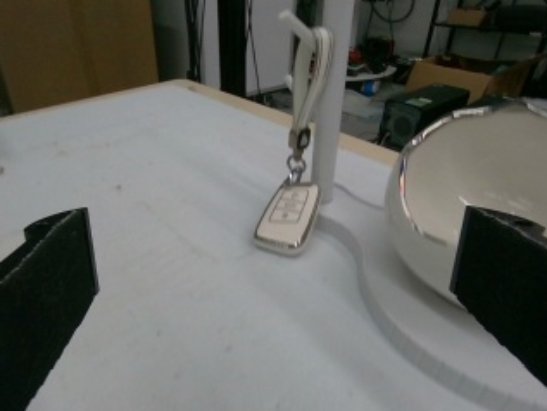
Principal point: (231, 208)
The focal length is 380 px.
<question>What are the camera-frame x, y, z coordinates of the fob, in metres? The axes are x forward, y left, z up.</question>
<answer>(0.299, -0.043, -0.015)</answer>
